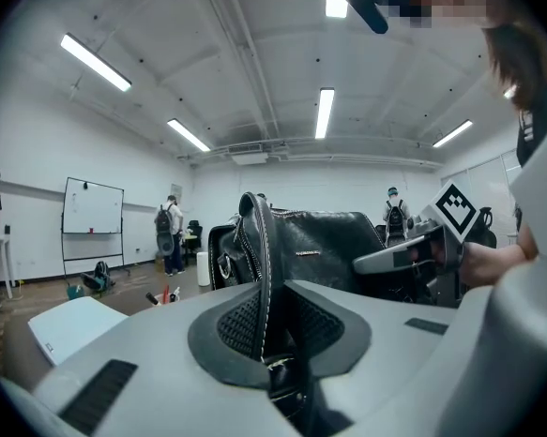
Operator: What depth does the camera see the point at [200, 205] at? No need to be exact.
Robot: Approximately 14 ft
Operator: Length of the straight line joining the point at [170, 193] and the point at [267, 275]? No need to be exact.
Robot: Approximately 15 ft
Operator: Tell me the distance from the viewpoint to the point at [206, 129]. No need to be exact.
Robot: Approximately 10 ft
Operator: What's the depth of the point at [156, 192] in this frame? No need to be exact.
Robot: Approximately 10 ft
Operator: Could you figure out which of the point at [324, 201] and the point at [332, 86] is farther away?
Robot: The point at [324, 201]
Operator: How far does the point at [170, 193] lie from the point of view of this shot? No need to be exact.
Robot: Approximately 12 ft
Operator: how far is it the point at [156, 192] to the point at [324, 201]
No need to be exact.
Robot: Approximately 15 ft
